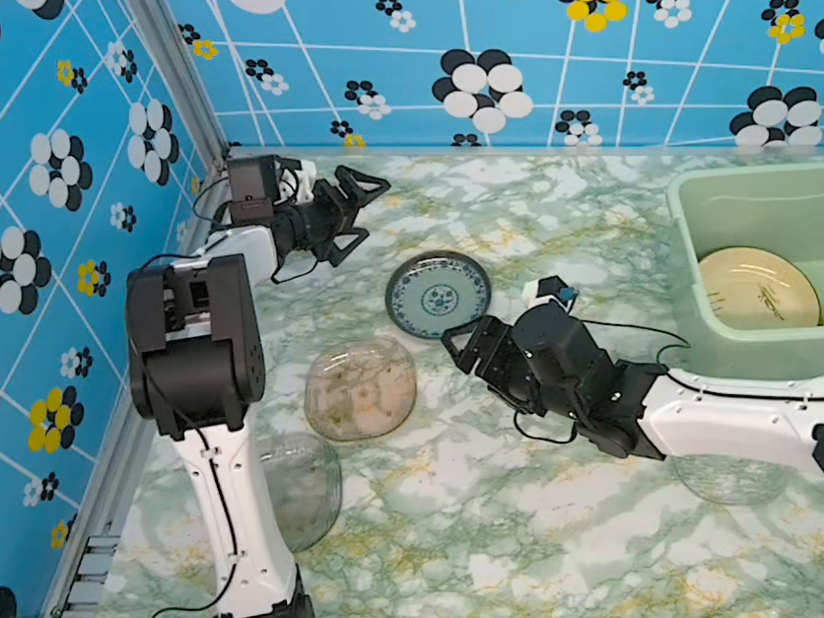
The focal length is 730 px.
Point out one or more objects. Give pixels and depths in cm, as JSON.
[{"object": "beige bamboo print plate", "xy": [747, 286], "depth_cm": 101.3}]
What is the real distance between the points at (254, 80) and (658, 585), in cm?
92.6
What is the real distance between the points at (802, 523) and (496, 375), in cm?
41.5
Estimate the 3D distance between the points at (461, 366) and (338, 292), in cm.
35.3
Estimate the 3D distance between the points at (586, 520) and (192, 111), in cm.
87.2
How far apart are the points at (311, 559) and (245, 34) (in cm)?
73.7
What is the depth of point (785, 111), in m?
1.210
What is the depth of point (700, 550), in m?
0.833
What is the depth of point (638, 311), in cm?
103.8
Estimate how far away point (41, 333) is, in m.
0.828
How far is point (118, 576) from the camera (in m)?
0.817
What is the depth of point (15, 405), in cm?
78.7
